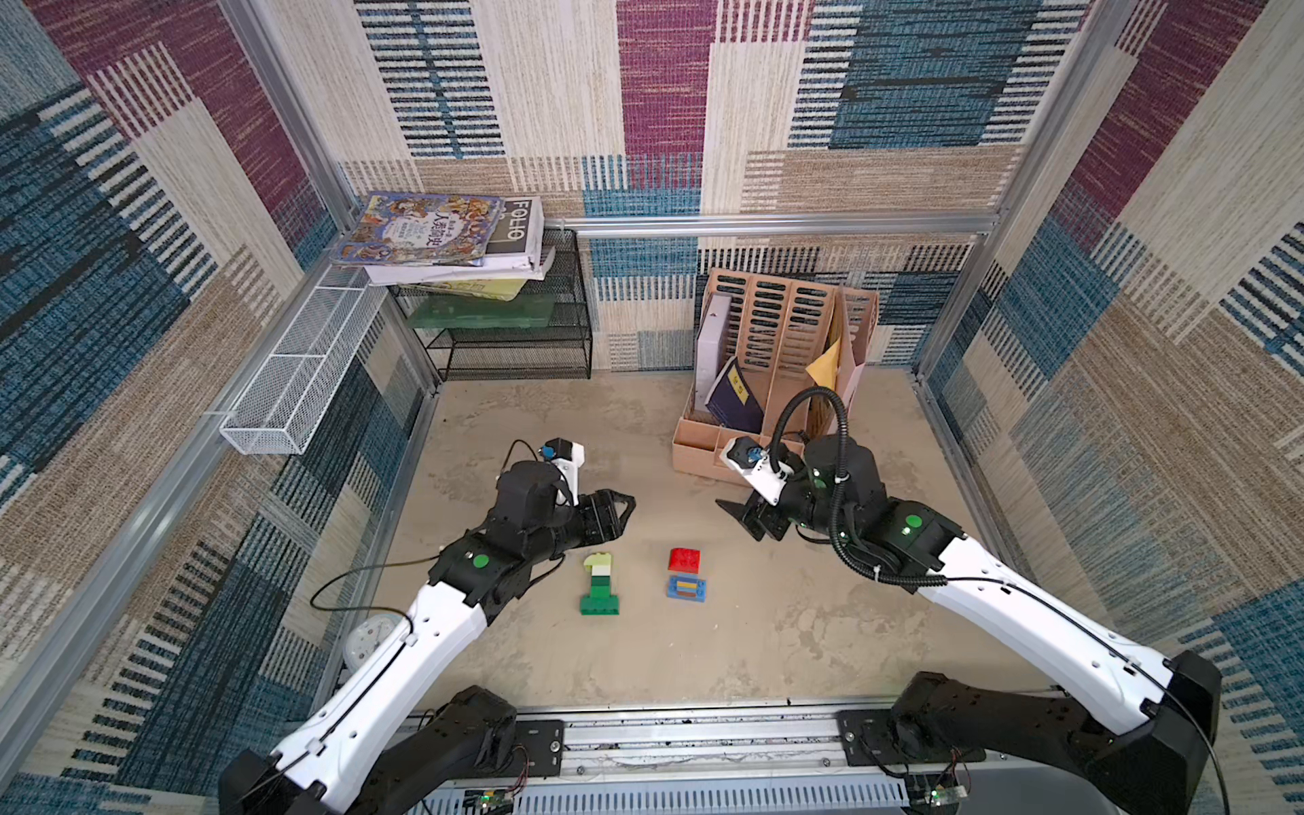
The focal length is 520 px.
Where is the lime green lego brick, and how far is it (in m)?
(593, 560), 0.909 m
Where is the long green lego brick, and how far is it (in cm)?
(591, 606), 86.6 cm
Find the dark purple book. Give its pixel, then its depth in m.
(732, 401), 1.043 m
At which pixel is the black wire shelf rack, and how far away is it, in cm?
(472, 335), 116.9 cm
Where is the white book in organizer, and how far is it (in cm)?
(714, 337), 99.7 cm
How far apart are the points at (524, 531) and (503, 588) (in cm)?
6.2
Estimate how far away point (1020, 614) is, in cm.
45.8
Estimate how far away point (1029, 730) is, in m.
0.519
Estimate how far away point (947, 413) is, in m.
1.187
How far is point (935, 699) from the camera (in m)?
0.646
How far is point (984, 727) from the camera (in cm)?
56.9
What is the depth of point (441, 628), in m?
0.479
